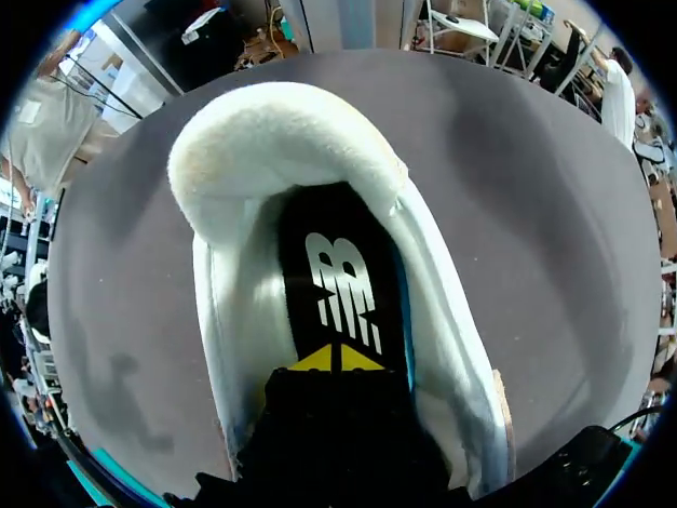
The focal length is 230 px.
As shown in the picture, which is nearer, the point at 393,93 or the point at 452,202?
the point at 452,202

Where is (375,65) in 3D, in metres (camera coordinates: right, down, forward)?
(0.038, -0.196, 0.176)

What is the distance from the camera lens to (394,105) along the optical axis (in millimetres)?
164

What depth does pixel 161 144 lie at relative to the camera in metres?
0.19

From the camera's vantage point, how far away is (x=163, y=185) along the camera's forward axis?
17.6cm

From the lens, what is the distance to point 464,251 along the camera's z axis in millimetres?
139

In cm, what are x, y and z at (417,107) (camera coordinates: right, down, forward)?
(6.9, -12.8, 16.2)

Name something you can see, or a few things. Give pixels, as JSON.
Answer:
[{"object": "black insole", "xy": [339, 286]}]

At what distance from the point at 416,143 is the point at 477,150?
0.182 feet

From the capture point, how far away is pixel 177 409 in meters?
0.14

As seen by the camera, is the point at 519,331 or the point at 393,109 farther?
the point at 393,109

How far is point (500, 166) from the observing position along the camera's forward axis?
146 millimetres

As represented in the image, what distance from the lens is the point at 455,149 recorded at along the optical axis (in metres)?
0.15

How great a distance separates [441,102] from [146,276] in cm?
32.1

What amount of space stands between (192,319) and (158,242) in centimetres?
8.3

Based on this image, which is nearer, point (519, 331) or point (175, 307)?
point (519, 331)

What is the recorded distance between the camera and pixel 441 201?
0.15 meters

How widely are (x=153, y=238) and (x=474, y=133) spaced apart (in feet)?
1.01
